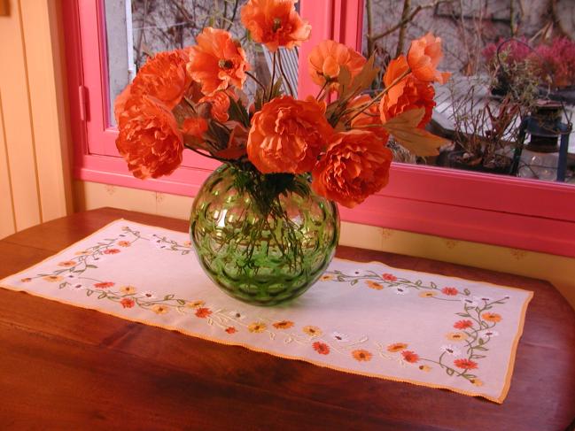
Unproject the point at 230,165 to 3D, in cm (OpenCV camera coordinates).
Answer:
(-10, -8, 108)

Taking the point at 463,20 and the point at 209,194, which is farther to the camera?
the point at 463,20

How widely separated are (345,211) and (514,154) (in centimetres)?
39

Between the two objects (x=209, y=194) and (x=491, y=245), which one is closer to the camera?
(x=209, y=194)

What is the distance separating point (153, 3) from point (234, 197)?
2.63 ft

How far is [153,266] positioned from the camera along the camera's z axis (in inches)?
52.4

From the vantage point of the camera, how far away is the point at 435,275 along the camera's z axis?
1332 millimetres

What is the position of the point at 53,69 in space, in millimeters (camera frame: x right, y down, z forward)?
(-616, -385, 1695)

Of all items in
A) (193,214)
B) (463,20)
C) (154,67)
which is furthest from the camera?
(463,20)

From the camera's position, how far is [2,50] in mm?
1753

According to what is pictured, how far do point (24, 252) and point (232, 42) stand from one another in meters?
0.74

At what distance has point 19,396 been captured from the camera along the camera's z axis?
35.1 inches

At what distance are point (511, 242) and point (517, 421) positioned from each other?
58 centimetres

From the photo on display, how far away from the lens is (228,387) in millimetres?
932

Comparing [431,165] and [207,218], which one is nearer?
[207,218]

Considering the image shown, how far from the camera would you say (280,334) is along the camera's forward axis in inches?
42.4

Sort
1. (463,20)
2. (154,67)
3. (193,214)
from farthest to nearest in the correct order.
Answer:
(463,20) > (193,214) > (154,67)

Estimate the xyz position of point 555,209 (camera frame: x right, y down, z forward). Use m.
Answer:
(0.56, -0.01, 1.34)

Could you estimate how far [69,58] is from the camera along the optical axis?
1.73m

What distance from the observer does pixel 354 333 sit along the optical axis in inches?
43.0

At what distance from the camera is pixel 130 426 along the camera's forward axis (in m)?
0.84

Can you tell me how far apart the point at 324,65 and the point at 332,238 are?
0.30 m

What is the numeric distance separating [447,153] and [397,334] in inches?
20.3
